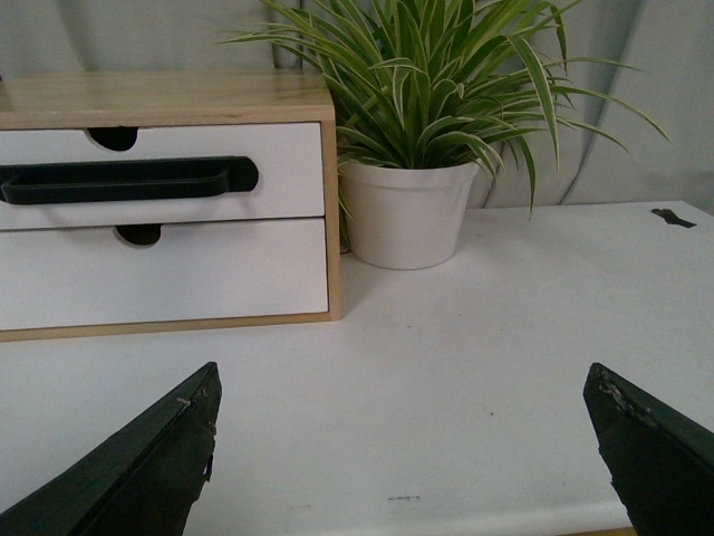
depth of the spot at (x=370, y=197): 49.4 cm.
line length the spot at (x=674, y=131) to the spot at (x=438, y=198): 44.7 cm.
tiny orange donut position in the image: Not in view.
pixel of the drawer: (x=280, y=156)
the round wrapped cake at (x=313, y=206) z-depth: Not visible.
